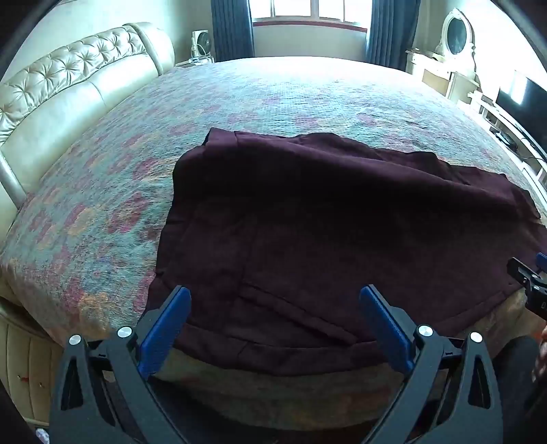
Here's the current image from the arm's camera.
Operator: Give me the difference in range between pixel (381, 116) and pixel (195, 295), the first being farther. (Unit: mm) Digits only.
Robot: 289
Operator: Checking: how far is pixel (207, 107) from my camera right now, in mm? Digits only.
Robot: 523
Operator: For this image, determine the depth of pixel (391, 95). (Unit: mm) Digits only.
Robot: 607
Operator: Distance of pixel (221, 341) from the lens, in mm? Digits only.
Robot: 153
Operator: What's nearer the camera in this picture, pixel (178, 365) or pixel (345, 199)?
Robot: pixel (178, 365)
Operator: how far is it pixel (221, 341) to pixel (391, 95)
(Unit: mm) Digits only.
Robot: 924
